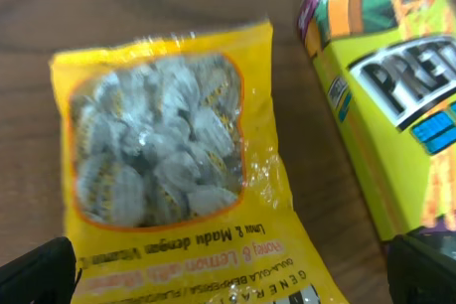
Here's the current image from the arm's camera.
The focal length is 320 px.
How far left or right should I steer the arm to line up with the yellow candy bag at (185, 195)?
left by 1.6 centimeters

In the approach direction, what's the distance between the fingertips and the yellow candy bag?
3.7 centimeters

